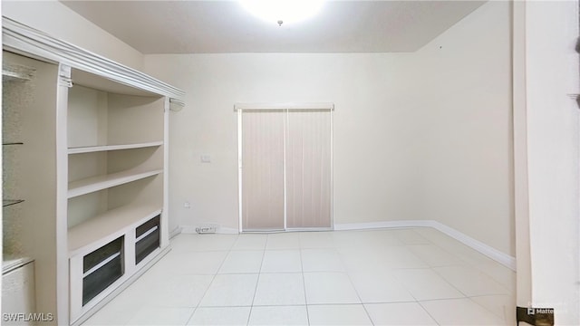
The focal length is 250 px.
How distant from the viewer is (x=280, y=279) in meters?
2.46

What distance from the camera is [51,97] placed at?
170 centimetres

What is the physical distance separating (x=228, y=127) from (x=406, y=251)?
117 inches

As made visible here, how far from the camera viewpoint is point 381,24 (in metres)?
2.91

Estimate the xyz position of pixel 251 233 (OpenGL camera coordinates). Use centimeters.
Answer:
(-59, -108, -380)

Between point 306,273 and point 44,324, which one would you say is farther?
point 306,273

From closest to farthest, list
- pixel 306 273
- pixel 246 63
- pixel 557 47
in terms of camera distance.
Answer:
pixel 557 47, pixel 306 273, pixel 246 63

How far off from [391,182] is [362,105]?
4.27 feet

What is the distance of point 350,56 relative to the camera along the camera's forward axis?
378cm

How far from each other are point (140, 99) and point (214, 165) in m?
1.31

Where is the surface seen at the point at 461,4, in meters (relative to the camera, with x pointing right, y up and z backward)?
(1.77, 1.64, -2.54)

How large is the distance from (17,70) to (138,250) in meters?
1.82

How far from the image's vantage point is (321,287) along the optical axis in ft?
7.59

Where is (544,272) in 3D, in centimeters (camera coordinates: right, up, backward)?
(103, -44, -100)

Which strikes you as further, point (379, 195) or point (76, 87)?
point (379, 195)

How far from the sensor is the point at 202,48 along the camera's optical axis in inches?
139

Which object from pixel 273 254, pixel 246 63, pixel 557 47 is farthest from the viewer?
pixel 246 63

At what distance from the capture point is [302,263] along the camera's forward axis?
9.22ft

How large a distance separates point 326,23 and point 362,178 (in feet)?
7.41

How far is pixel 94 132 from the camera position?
3.04 m

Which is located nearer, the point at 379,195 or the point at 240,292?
the point at 240,292

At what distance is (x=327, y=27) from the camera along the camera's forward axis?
9.68 ft

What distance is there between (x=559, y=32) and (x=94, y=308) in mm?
3265
